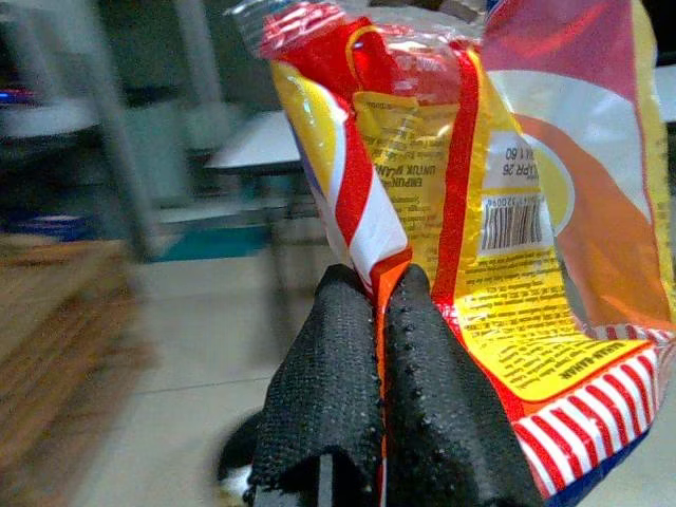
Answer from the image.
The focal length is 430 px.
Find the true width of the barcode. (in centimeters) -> 1.3
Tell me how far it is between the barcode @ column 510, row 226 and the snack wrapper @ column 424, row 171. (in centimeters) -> 3.6
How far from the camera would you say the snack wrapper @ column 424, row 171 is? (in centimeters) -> 12.0
